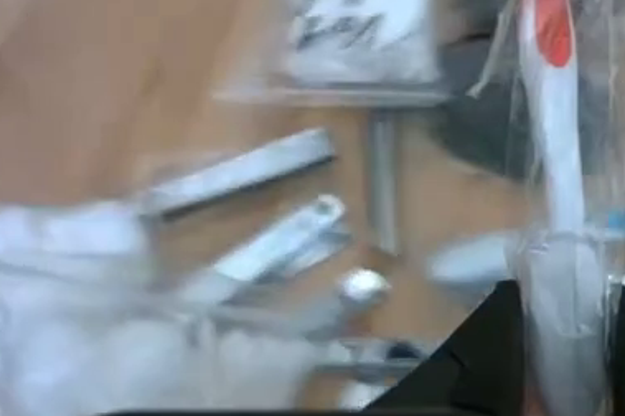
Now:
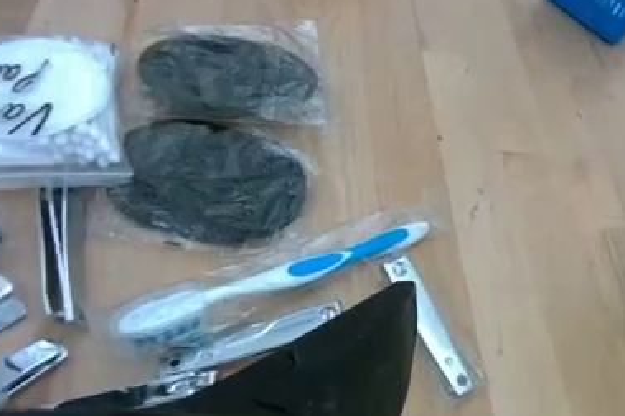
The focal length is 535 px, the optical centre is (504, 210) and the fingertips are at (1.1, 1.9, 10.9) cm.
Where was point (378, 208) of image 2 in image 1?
out of view
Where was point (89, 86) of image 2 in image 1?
out of view
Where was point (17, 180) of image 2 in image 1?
[347, 98]
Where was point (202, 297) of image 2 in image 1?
[506, 247]
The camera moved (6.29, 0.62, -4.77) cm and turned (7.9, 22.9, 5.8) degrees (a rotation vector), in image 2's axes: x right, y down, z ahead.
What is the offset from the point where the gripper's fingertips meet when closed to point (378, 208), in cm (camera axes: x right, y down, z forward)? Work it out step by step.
In image 1: out of view, so can't triangulate
Depth ≈ 31.7 cm
Right of the camera = (x - centre x) · depth / focal length = (378 - 504) · 31.7 / 535 = -7.5 cm
Down from the camera = (y - centre y) · depth / focal length = (208 - 210) · 31.7 / 535 = -0.1 cm
Offset = (right, down, depth) - fingertips = (-7.5, -0.1, 31.7) - (1.1, 1.9, 10.9) = (-8.6, -2.0, 20.8) cm
Between the fingers? no
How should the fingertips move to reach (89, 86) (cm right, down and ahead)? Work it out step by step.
In image 1: out of view, so can't triangulate
Depth ≈ 25.5 cm
Right of the camera ≈ -20.1 cm
Down from the camera ≈ -6.0 cm
Offset = (right, down, depth) - fingertips = (-20.1, -6.0, 25.5) - (1.1, 1.9, 10.9) = (-21.2, -7.9, 14.6) cm
Between the fingers? no
